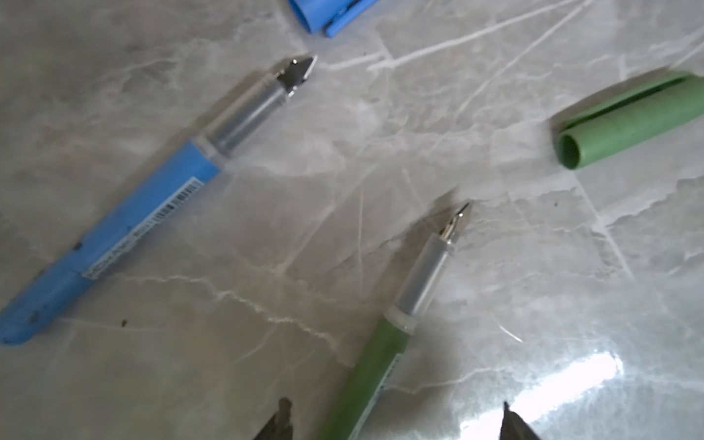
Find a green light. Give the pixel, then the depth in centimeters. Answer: not in view
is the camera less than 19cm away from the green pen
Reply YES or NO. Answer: YES
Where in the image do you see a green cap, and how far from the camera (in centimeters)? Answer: (640, 123), 10.2cm
